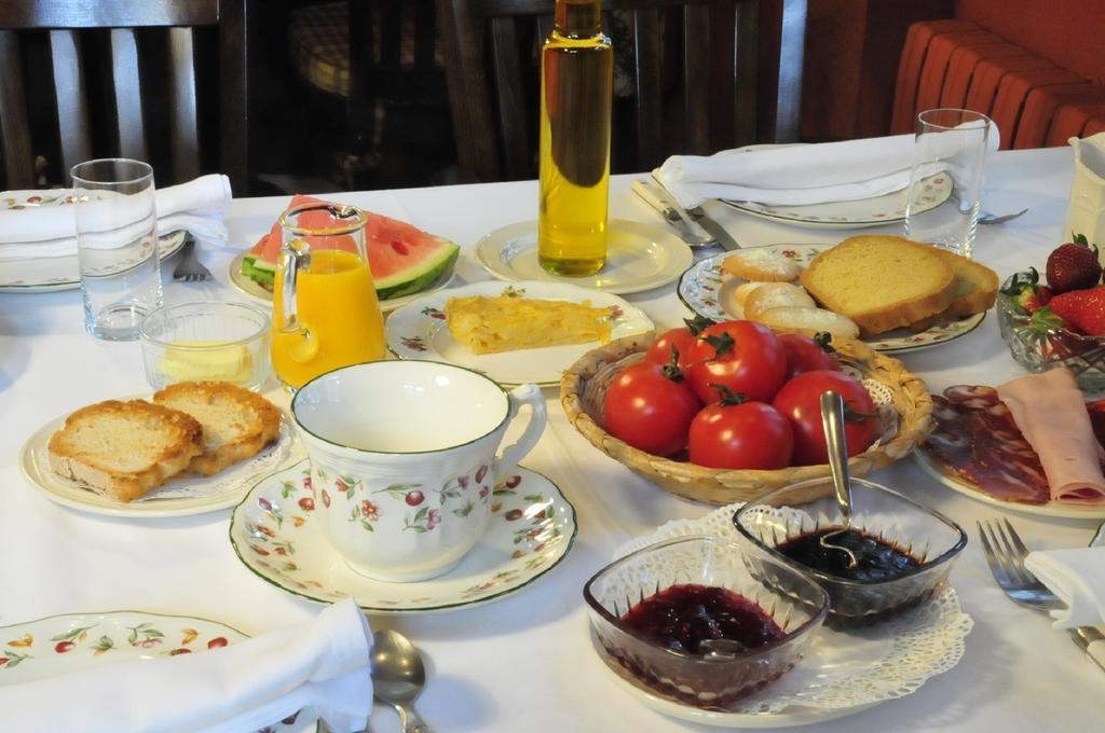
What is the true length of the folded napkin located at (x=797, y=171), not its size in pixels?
My estimate is 26 centimetres.

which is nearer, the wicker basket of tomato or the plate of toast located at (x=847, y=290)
The wicker basket of tomato is closer to the camera.

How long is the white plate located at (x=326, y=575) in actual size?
17 centimetres end to end.

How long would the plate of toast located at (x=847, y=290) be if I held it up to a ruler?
Maybe 21 centimetres.

